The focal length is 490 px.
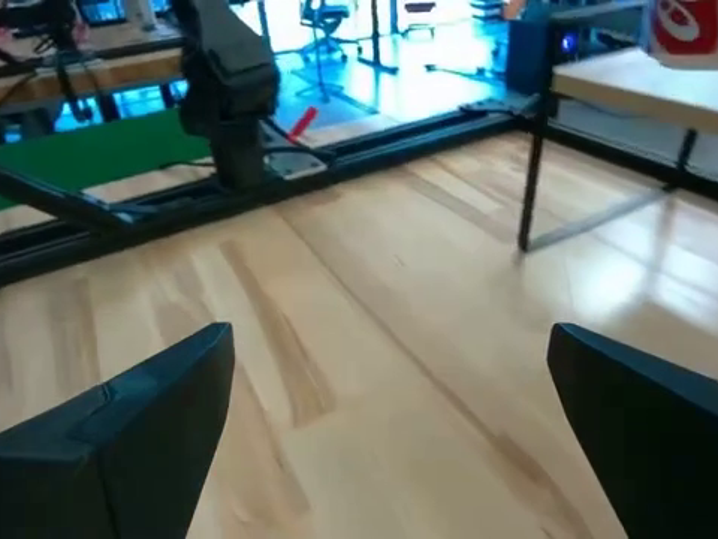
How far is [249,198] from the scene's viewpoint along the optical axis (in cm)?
50.7

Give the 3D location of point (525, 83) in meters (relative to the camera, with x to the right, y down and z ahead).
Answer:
(1.160, -1.296, 3.368)

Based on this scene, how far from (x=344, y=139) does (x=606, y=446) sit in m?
0.564

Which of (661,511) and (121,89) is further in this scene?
(121,89)

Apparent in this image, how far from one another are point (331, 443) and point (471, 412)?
0.083 metres

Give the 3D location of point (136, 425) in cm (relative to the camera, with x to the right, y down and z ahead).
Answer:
(-3.1, 2.2, 6.7)

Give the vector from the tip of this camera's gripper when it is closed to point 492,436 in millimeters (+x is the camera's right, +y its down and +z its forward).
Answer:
(63, 74, 158)

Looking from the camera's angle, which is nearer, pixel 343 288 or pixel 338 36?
pixel 343 288

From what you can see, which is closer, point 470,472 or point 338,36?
point 470,472

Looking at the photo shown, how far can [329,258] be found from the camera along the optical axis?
0.428 metres

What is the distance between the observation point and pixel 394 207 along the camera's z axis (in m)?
0.496

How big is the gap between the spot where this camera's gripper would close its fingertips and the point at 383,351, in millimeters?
223

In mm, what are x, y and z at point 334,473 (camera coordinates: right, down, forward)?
(-13, 107, 255)

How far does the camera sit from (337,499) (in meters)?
0.244

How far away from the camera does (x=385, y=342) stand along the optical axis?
336 mm

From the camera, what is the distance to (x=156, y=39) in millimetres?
1352

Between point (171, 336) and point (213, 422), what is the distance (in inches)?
11.33

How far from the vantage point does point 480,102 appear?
2.234ft

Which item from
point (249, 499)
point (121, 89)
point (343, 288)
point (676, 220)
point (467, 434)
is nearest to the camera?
point (249, 499)

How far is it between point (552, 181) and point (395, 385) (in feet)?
1.066

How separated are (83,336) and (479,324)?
0.966ft

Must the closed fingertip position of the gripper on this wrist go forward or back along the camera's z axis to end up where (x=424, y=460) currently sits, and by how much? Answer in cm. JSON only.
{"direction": "forward", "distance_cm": 14.9}

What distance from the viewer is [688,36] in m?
0.251

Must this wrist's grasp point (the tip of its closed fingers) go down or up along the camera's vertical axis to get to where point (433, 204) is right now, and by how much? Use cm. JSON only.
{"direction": "up", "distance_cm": 8.4}

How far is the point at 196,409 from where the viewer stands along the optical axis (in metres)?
0.086

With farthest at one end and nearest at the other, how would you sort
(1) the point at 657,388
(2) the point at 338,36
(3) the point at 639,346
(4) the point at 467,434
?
(2) the point at 338,36, (3) the point at 639,346, (4) the point at 467,434, (1) the point at 657,388

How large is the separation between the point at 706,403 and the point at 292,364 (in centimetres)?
27.7
